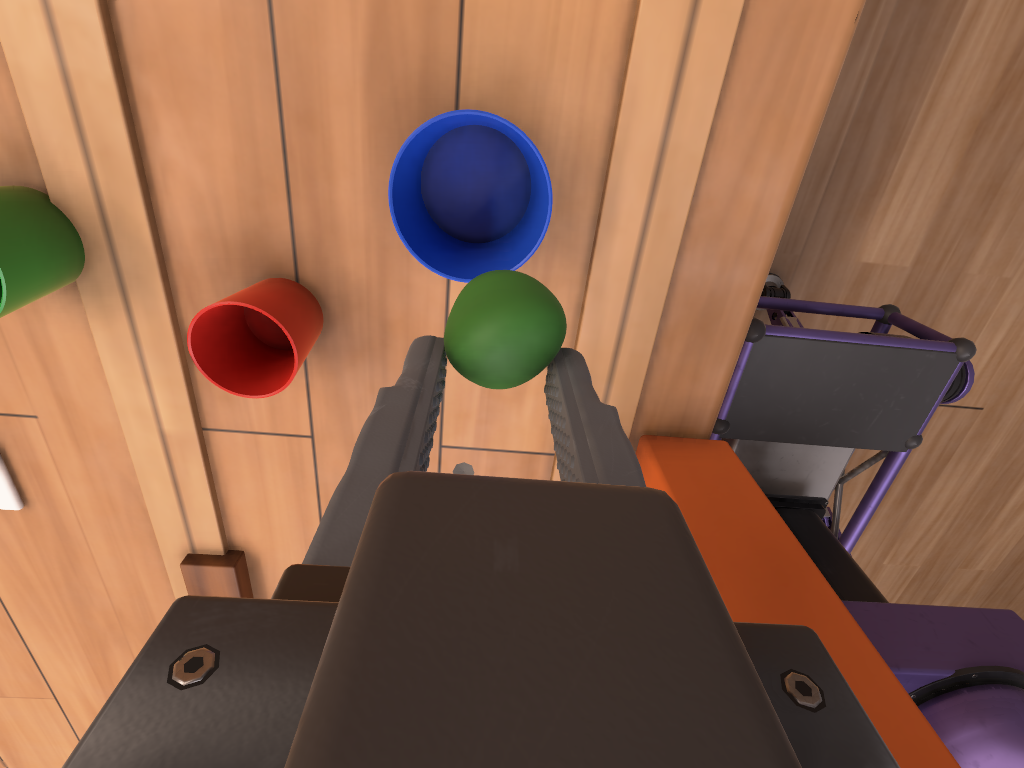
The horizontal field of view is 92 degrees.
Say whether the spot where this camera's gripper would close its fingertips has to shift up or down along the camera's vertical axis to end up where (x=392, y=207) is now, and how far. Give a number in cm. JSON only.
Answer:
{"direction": "up", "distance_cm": 8.6}

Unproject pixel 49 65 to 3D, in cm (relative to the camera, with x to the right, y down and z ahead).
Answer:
(-26.8, -18.5, 28.5)

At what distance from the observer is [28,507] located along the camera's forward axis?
0.447m

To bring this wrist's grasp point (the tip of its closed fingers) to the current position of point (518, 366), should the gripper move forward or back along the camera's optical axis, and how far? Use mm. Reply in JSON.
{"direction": "back", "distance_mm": 23}

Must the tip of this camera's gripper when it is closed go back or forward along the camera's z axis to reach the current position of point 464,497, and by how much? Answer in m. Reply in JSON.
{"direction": "back", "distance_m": 0.121}

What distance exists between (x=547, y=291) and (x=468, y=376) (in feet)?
0.119

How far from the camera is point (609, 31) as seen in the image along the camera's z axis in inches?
11.45

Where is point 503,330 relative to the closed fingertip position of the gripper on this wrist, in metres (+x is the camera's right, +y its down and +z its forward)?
(0.003, -0.008, -0.030)

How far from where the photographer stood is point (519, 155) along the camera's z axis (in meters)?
0.313

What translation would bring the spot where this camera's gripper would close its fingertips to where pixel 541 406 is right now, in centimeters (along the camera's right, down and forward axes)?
(3.0, 2.6, 24.3)

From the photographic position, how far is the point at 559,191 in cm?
33.2

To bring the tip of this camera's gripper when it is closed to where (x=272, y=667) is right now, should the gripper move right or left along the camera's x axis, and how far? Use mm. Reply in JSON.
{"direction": "left", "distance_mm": 20}

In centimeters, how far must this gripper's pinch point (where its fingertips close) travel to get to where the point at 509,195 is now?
19.5

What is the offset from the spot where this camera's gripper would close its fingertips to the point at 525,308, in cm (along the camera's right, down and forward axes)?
(0.9, -1.5, -2.8)

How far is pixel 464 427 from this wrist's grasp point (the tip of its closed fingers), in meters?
0.257

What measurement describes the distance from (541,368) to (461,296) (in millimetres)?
35

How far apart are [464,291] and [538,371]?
0.035 metres

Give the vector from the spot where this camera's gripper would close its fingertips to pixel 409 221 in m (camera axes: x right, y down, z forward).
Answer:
(-0.054, -0.087, 0.115)

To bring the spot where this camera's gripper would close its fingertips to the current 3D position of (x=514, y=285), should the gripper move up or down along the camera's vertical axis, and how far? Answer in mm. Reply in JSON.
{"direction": "up", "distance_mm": 23}

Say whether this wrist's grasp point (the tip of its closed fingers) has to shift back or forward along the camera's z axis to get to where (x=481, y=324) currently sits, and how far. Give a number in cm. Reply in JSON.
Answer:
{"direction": "back", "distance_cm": 2.8}
